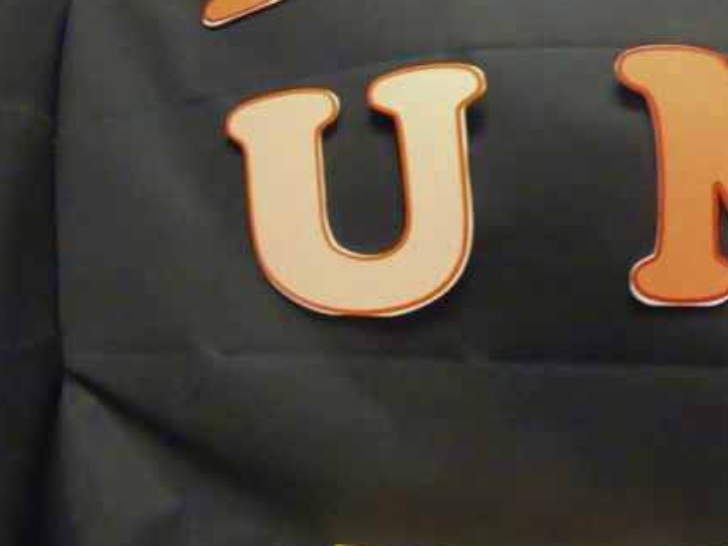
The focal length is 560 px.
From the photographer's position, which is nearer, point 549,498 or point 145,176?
point 549,498

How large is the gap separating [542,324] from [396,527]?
1.318 ft

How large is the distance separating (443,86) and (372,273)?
0.939ft

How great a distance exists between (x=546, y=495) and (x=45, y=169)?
97.7cm

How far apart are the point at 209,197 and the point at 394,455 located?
508 millimetres

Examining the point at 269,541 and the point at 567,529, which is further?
the point at 269,541

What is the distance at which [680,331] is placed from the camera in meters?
0.575

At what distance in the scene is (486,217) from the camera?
0.651 m

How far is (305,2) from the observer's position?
73.3cm

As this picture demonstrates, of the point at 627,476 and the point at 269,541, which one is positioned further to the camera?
the point at 269,541

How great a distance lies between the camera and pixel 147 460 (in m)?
0.836

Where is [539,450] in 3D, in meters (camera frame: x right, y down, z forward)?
(0.231, 0.252, 0.650)

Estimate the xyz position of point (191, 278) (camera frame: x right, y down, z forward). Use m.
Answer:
(-0.264, 0.005, 0.818)

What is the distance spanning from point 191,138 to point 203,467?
60.9 centimetres

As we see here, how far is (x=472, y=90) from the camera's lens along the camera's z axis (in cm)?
63.9

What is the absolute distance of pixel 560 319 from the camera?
629 millimetres

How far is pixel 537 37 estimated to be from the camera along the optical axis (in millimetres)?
614

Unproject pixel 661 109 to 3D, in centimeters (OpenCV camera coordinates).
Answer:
(34.9, -22.9, 55.7)

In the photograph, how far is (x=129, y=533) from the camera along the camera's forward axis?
2.548 feet

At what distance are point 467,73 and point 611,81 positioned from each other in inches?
7.01

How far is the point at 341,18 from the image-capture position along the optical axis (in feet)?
2.335
